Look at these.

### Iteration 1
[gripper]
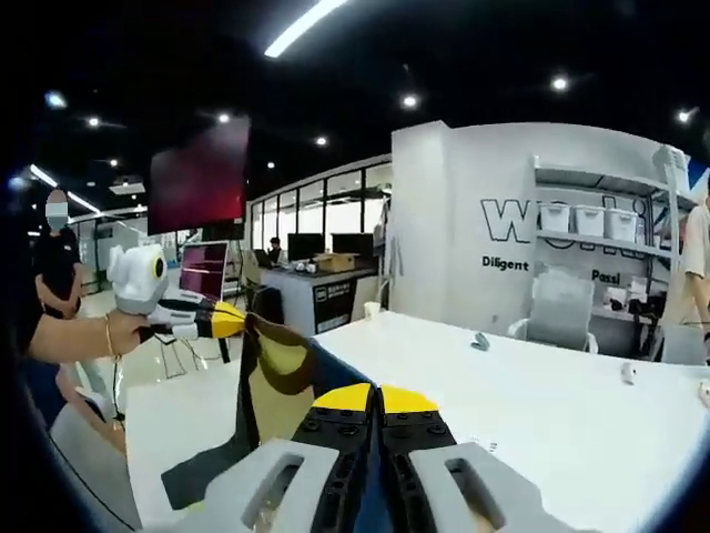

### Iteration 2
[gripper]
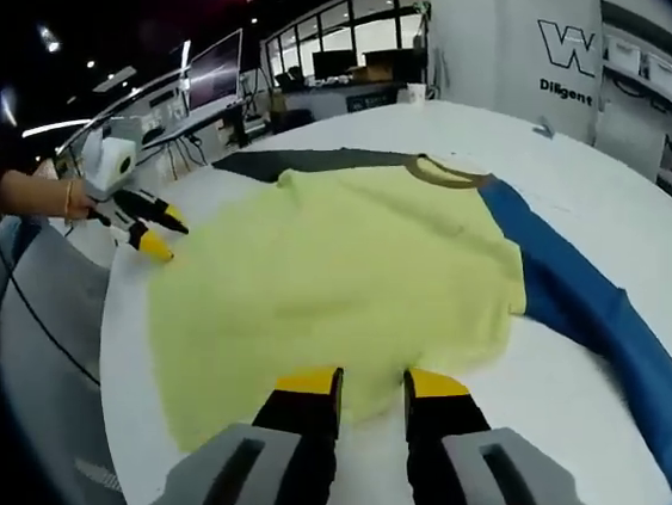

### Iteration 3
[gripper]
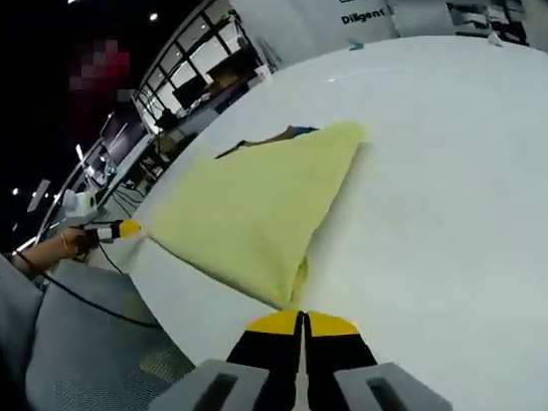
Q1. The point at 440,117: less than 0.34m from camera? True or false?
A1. True

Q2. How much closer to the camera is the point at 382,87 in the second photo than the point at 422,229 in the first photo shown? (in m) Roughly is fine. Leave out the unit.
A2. 0.6

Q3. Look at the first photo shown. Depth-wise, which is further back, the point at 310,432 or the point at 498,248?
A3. point at 498,248

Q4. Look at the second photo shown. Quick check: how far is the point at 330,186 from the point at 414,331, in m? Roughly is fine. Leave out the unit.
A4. 0.2

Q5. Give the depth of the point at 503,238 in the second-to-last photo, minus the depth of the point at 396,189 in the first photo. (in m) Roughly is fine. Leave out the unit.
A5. -2.5

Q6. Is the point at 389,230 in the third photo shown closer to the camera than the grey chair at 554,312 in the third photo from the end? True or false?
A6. True

